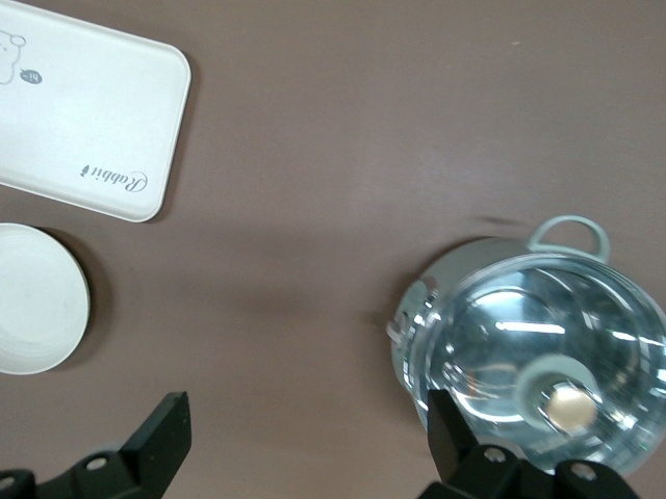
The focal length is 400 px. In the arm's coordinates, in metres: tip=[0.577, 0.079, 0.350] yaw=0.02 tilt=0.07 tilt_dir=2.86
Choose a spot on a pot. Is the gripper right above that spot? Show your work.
Pot: pixel (558, 312)
Spot straight below the gripper: (344, 272)
Error right in the picture ≈ 0.223 m
Error up in the picture ≈ -0.030 m
Picture right, in the arm's axes = (cos(yaw), sin(yaw)) = (cos(0.02), sin(0.02)) = (1.000, 0.020)
Picture up, in the arm's axes = (-sin(yaw), cos(yaw)) = (-0.020, 1.000)
Move = error right × picture right + error up × picture up = 0.223 × (1.000, 0.020) + (-0.030) × (-0.020, 1.000) = (0.224, -0.026) m
Goal = tip + move = (0.577, 0.079) + (0.224, -0.026) = (0.801, 0.053) m
Distance to move = √(0.224² + (-0.026)²) = 0.226 m
Lined up (within 0.02 m)? 0.226 ≥ 0.02, so no
